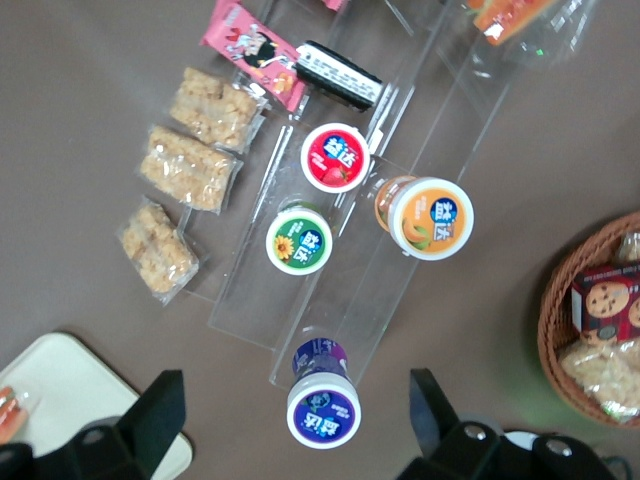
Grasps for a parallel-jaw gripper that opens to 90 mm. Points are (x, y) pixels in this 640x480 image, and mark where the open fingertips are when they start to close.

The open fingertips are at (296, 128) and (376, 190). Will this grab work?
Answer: No

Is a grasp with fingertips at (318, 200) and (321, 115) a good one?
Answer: Yes

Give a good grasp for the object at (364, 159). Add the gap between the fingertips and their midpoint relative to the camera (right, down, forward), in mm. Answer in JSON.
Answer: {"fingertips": [[289, 184], [376, 129]], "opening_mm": 88, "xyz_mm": [7, -72, 333]}

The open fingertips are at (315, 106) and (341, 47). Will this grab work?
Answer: Yes

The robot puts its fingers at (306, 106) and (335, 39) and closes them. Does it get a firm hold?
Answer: Yes

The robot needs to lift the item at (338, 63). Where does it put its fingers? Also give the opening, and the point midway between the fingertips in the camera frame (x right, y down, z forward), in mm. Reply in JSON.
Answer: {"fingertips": [[289, 80], [384, 79]], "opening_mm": 85, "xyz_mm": [11, -145, 346]}

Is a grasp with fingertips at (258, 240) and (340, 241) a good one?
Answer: Yes

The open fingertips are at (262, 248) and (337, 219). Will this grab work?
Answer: Yes

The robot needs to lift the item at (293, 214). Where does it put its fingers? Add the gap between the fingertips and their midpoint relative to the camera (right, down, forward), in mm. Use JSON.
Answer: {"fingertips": [[258, 228], [341, 242]], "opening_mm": 75, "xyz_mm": [-22, -5, 348]}

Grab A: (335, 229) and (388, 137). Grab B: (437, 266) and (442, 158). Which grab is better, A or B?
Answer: B

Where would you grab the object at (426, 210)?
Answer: [[396, 259], [446, 167]]

